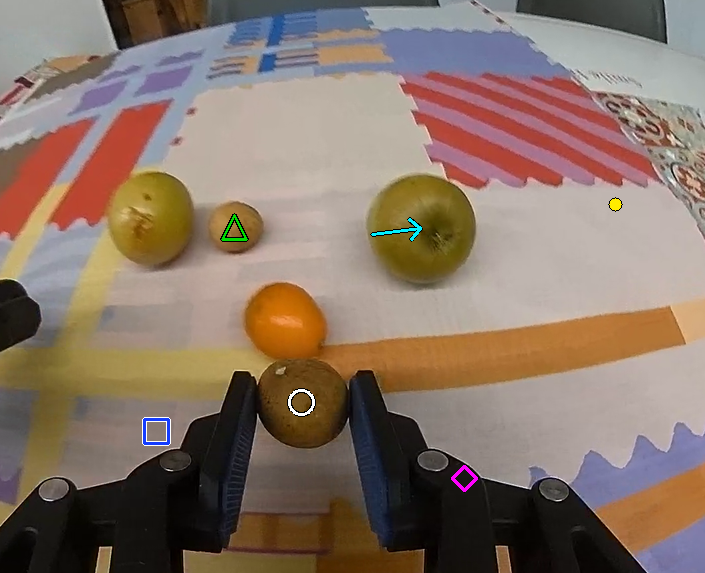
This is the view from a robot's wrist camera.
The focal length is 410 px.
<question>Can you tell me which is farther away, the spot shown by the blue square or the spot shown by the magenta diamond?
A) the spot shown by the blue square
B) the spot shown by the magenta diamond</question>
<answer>A</answer>
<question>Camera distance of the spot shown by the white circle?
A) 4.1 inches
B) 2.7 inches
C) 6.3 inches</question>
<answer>A</answer>
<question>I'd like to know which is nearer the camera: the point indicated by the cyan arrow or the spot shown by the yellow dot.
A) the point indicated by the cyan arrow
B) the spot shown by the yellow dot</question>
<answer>A</answer>
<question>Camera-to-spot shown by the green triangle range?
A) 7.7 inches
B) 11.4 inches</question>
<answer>A</answer>
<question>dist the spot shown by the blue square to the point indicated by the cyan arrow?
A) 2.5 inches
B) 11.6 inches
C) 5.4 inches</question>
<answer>C</answer>
